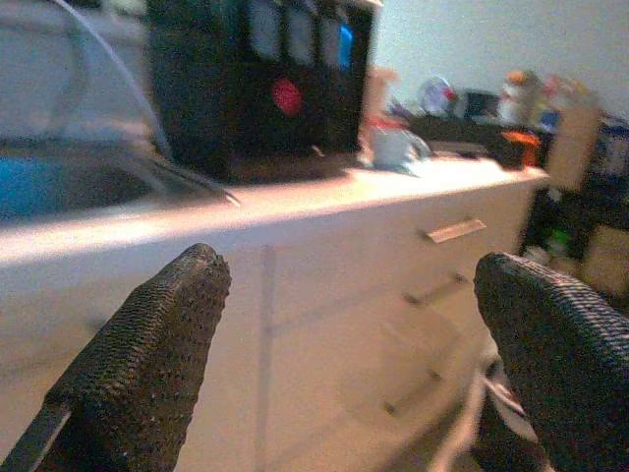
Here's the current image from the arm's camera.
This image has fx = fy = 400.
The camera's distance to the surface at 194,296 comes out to 3.2 in.
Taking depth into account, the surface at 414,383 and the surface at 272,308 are 21.5 in apart.
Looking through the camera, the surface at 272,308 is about 19.5 in away.
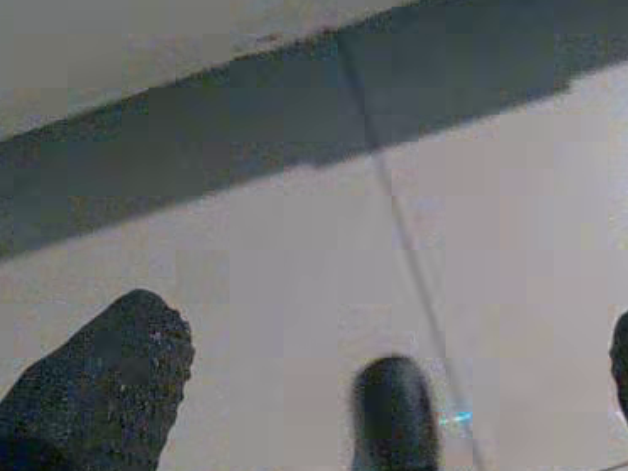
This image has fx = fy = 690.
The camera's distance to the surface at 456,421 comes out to 24.9 in.
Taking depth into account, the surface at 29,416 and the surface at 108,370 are 0.4 in apart.
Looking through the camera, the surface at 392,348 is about 25.5 in away.
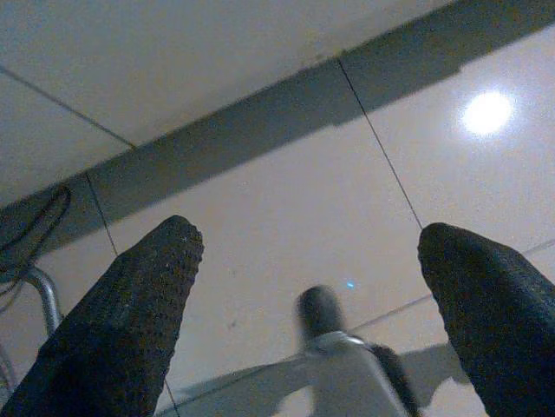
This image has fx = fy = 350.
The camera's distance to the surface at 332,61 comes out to 27.3 in.
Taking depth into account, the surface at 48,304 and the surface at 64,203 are 7.6 in apart.
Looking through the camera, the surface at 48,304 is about 25.6 in away.
